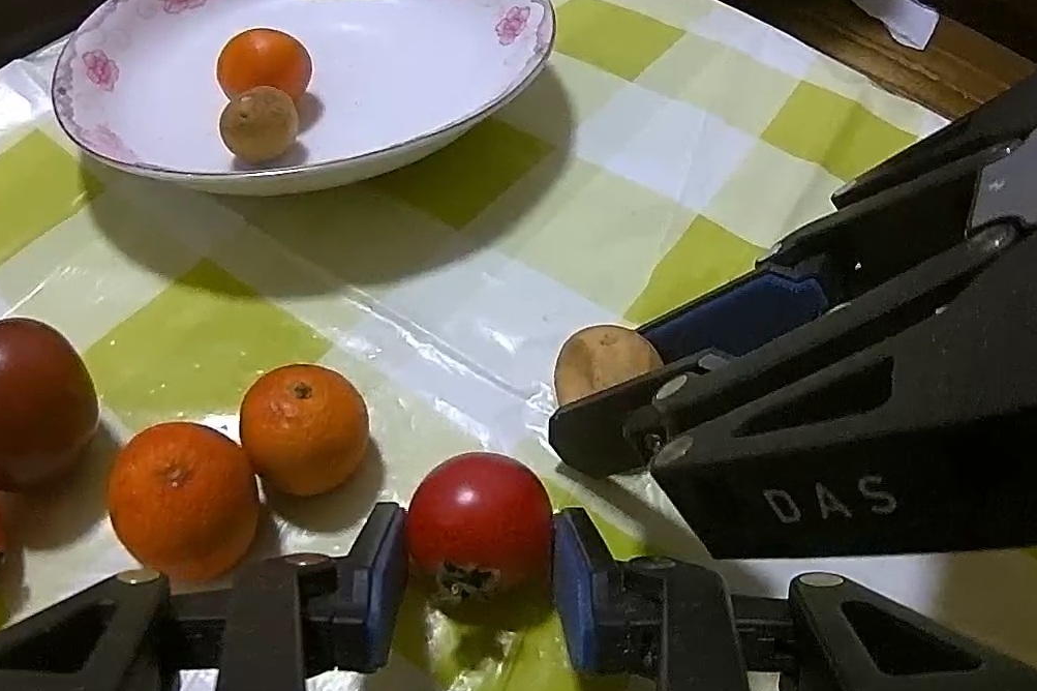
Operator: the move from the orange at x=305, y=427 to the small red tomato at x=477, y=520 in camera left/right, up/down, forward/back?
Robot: right: 3.7 centimetres, down: 1.4 centimetres, back: 2.4 centimetres
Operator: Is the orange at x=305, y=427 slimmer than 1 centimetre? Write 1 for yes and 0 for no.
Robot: 0
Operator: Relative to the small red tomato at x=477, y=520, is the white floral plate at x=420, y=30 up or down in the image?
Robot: up
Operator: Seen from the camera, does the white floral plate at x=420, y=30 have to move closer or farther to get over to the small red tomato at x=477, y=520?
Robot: closer
